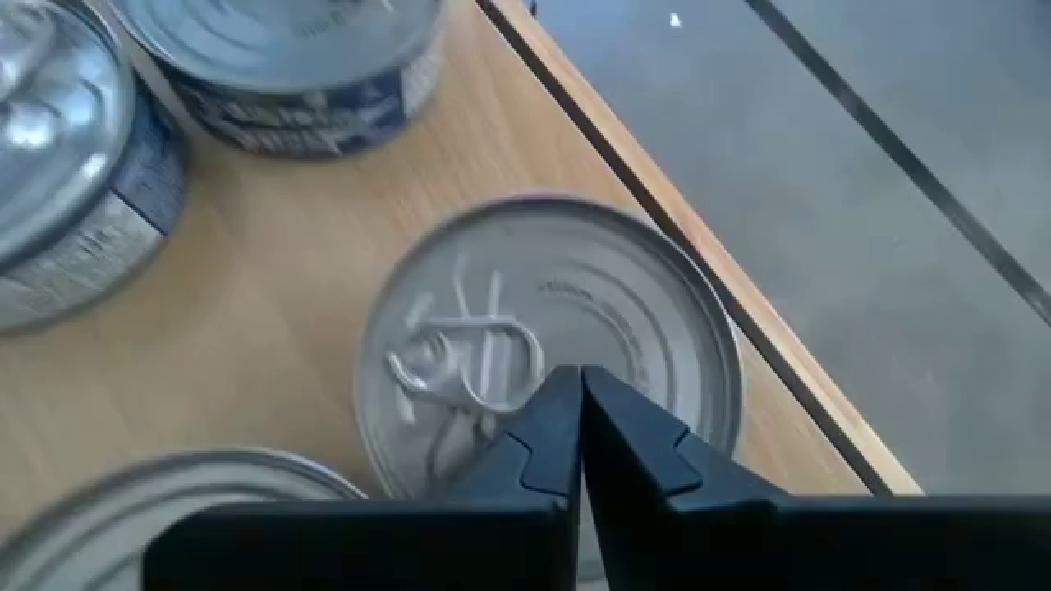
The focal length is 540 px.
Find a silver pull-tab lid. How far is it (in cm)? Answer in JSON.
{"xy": [35, 38], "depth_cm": 12.2}
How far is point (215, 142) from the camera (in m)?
0.153
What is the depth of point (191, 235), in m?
0.144
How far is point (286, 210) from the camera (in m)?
0.151
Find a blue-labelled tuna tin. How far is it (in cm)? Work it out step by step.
Pixel: (304, 76)
Edges: (169, 78), (436, 78)
Size in pixels = 436 - 169 = 267 px
Real size: about 6.8 cm
Depth = focal length * real size / size in pixels = 540 * 6.8 / 267 = 13.8 cm
